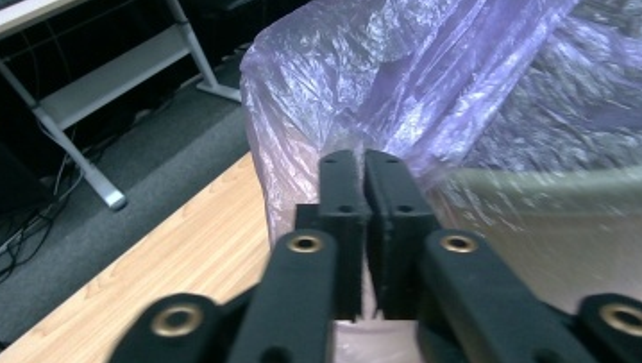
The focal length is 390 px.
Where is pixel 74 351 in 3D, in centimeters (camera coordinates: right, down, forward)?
(-21.9, 15.1, 34.7)

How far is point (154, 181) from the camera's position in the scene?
5.480ft

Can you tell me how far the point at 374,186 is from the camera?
0.312 ft

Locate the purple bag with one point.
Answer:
[449, 72]

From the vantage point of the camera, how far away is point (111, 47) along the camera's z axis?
179.3 centimetres

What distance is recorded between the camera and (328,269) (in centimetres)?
6.7

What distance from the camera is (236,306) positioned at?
67 millimetres

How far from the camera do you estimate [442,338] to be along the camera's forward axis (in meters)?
0.071

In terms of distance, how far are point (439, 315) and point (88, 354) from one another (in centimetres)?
37.3

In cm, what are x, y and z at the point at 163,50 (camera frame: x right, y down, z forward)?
(-76.8, -63.8, 189.8)

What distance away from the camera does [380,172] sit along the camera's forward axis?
0.329 feet

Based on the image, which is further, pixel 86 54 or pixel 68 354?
pixel 86 54

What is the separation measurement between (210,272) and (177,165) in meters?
1.451

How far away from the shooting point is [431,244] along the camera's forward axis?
7.5 centimetres

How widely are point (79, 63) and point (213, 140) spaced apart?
679mm

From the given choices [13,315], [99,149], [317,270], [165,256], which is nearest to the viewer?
[317,270]

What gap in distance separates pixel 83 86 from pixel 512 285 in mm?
1989

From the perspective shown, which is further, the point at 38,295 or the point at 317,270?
the point at 38,295

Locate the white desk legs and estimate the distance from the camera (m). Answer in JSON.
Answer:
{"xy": [101, 183], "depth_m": 1.687}
